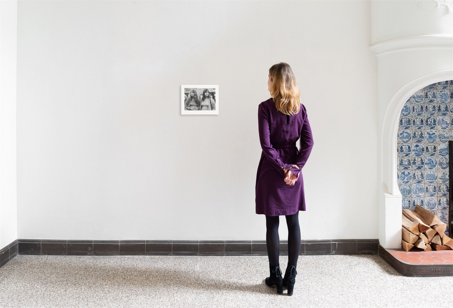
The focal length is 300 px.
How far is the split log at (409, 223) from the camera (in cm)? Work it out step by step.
Edge pixels: (402, 213), (418, 234)
Physical size ≈ 26.4 cm
Size in pixels = √((418 − 402)² + (234 − 213)²) = 26 px
Distance from the camera = focal length × physical size / size in pixels = 300 × 26.4 / 26 = 304.6 cm
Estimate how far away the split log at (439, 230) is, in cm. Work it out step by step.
Edge pixels: (432, 226), (441, 237)
Physical size ≈ 14.2 cm
Size in pixels = √((441 − 432)² + (237 − 226)²) = 14 px
Distance from the camera = focal length × physical size / size in pixels = 300 × 14.2 / 14 = 304.3 cm
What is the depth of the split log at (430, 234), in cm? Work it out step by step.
Edge pixels: (426, 238), (436, 231)
Physical size ≈ 11.6 cm
Size in pixels = √((436 − 426)² + (238 − 231)²) = 12 px
Distance from the camera = focal length × physical size / size in pixels = 300 × 11.6 / 12 = 290.0 cm
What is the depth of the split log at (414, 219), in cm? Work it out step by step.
Edge pixels: (405, 208), (426, 230)
Physical size ≈ 31.8 cm
Size in pixels = √((426 − 405)² + (230 − 208)²) = 30 px
Distance from the camera = focal length × physical size / size in pixels = 300 × 31.8 / 30 = 318.0 cm
